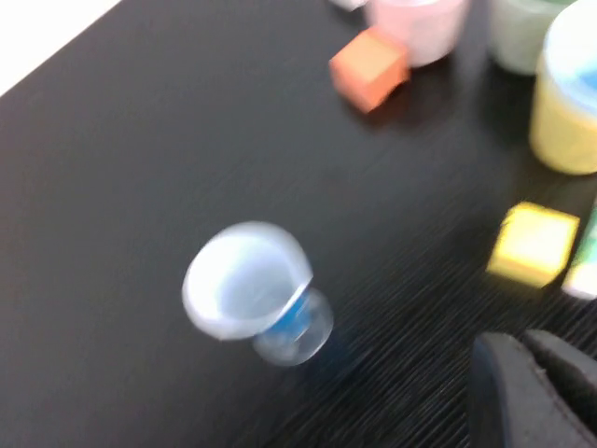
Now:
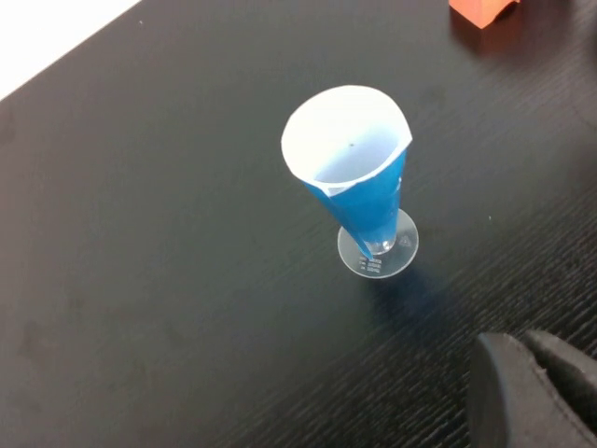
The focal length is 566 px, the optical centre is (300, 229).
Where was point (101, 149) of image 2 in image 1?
[1, 238]
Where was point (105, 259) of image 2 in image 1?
[16, 361]
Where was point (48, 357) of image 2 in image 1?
out of view
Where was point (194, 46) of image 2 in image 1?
[91, 120]
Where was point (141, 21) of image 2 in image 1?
[33, 91]
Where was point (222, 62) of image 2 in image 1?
[122, 138]
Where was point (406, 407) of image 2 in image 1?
out of view
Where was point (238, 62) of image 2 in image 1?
[138, 138]
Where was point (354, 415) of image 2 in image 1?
out of view
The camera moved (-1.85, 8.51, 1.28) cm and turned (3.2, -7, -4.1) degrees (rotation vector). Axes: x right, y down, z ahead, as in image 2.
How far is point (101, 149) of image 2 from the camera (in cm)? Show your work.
Same point in image 1: (1, 238)
Lens distortion: small
With the camera's turn undone = (1, 238) rotated by (-3.2, 7, 4.1) degrees = (83, 250)
Disparity in y = 250 - 149 = 101 px
Pixels from centre = 250 - 229 = 21 px
Depth = (focal length * move down - pixels from centre * move ahead) / disparity = (566 * 8.51 - 21 * 1.28) / 101 = (4816.66 - 26.88) / 101 = 4789.78 / 101 = 47.4 cm
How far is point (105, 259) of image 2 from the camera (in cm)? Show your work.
Same point in image 1: (16, 361)
Lens distortion: small
With the camera's turn undone = (16, 361) rotated by (-3.2, 7, 4.1) degrees = (86, 369)
Disparity in y = 369 - 259 = 110 px
Pixels from centre = 369 - 229 = 140 px
Depth = (focal length * move down - pixels from centre * move ahead) / disparity = (566 * 8.51 - 140 * 1.28) / 110 = (4816.66 - 179.2) / 110 = 4637.46 / 110 = 42.2 cm
